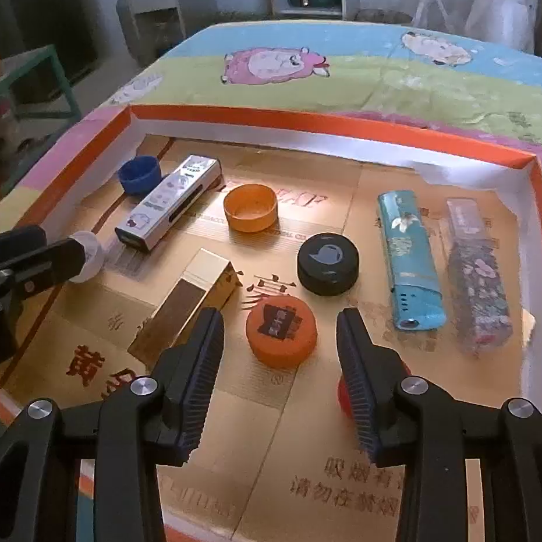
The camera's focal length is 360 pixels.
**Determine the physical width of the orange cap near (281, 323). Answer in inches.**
1.1 in, roughly.

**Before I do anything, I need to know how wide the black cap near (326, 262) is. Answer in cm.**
It measures about 2.8 cm.

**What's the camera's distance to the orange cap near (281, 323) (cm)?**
I'd say 14.5 cm.

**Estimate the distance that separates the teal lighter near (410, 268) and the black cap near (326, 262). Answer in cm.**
My estimate is 3.9 cm.

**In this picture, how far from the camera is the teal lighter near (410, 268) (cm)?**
Maybe 15.8 cm.

